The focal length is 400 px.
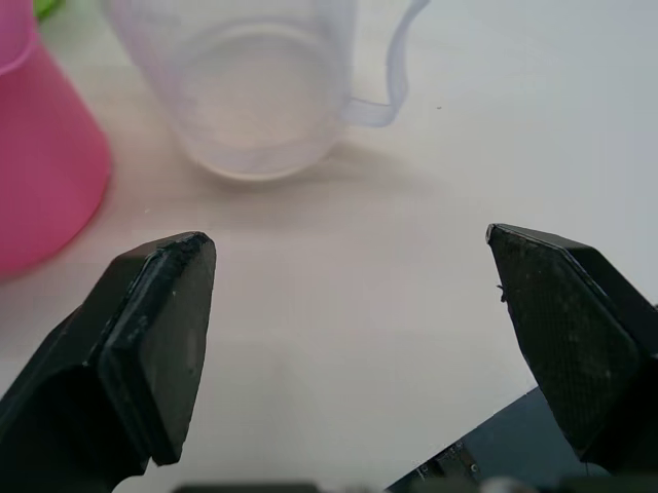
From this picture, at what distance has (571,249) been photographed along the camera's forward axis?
0.071 m

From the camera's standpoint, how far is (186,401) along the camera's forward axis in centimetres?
7.3

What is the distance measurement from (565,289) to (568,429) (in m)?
0.024

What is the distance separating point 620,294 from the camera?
0.063m

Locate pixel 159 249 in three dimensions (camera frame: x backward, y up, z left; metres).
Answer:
(-0.074, -0.001, 0.031)

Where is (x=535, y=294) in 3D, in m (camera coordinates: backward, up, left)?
(-0.079, -0.010, -0.041)

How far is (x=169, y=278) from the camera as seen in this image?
68mm

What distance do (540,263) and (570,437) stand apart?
31 mm

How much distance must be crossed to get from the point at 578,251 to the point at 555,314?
0.012 meters

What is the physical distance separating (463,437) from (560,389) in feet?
0.322

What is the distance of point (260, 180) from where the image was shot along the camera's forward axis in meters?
0.205

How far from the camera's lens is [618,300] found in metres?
0.062

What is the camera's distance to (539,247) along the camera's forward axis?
77mm

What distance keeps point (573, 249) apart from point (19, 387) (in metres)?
0.089

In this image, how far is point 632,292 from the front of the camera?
6.3 cm

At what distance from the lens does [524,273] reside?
84 millimetres

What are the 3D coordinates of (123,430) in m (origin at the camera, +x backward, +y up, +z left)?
(-0.058, -0.028, 0.030)
